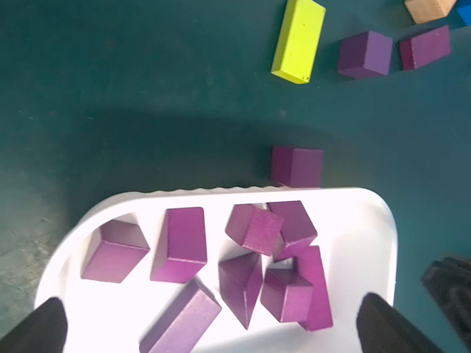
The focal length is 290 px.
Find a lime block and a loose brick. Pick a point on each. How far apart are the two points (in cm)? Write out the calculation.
Lime block: at (298, 38), depth ≈ 23.3 cm
Loose brick: at (296, 166), depth ≈ 22.7 cm
Difference across the image ≈ 9.4 cm
Depth difference = 23.3 - 22.7 = 0.6 cm
Straight-line distance = √(difference across the image² + depth difference²) = √(9.4² + 0.6²) = 9.4 cm
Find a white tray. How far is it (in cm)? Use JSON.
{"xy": [382, 214], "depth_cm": 21.8}
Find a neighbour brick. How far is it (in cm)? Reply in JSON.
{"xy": [426, 48], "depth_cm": 29.4}
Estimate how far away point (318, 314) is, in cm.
24.9
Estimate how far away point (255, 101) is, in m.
0.241
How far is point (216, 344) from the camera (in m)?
0.245
